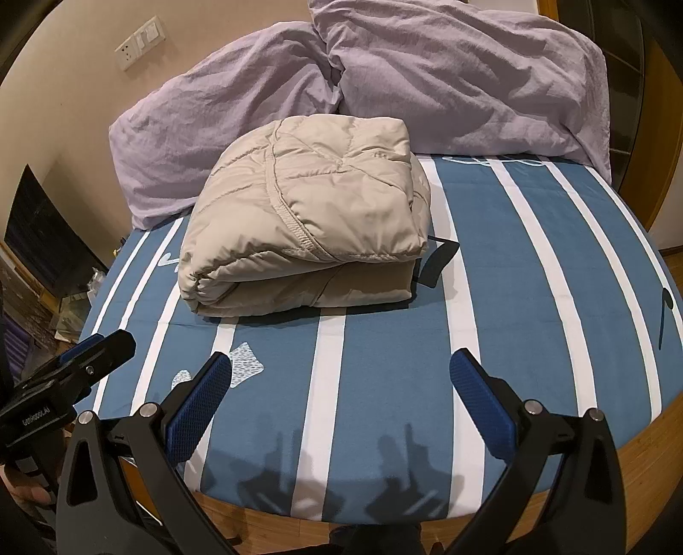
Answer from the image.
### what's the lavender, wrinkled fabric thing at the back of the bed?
a pillow or cushion cover

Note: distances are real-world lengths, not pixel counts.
### Measure the straight-line distance from the spot at pixel (x=325, y=343) to the spot at pixel (x=367, y=121).
28 centimeters

### distance the point @ (x=438, y=261) and the spot at pixel (x=410, y=89)
29 centimeters

### Estimate how far from the lens the point @ (x=438, y=261) is.
29 centimeters

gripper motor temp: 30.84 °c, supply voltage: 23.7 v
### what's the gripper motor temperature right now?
30.84 °c

### Depth check: is the spot at pixel (x=367, y=121) in front of the spot at pixel (x=413, y=222) from the camera's point of view?
nope

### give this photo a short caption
folded beige puffy item on a striped bed

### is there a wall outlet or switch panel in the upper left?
yes, there is

